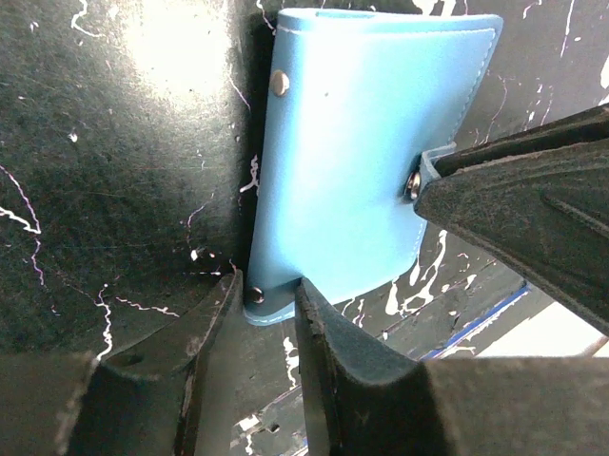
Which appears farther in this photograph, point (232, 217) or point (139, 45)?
point (232, 217)

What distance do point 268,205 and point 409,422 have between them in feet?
0.297

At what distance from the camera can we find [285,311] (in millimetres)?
151

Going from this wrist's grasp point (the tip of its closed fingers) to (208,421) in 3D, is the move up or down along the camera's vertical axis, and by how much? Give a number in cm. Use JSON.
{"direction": "down", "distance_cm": 1.7}

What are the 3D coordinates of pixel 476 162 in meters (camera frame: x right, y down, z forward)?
(0.056, -0.021, 0.140)

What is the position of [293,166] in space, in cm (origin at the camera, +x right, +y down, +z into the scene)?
(-0.3, -1.7, 11.5)

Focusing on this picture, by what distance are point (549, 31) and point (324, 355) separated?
179mm

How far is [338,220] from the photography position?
13.8 centimetres

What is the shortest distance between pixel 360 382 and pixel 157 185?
87 mm

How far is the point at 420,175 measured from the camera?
14.5 centimetres

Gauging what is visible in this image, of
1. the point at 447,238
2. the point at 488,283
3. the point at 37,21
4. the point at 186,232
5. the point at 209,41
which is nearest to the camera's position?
the point at 37,21

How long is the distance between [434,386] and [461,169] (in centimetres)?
11.5

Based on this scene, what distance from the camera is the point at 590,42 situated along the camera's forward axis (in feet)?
0.671

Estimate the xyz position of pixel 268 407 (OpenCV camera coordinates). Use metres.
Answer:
(-0.019, 0.094, 0.214)

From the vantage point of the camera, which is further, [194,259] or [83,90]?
[194,259]

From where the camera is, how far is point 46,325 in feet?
0.372

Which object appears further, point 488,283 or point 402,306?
point 488,283

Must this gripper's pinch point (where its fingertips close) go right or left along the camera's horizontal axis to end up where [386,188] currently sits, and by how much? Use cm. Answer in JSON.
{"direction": "right", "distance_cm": 4.2}

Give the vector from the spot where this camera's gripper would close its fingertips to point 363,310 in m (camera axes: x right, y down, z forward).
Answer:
(0.044, 0.023, 0.066)

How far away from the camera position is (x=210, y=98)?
0.355 ft

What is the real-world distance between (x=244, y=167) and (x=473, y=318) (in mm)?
255

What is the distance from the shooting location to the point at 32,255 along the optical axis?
101mm

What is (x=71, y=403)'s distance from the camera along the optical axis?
3.1cm

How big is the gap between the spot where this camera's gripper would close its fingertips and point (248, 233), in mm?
20

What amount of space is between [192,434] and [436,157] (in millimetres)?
119

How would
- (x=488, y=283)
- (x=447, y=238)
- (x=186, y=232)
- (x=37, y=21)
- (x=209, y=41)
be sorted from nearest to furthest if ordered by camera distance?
(x=37, y=21), (x=209, y=41), (x=186, y=232), (x=447, y=238), (x=488, y=283)

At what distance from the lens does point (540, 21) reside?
17.4 cm
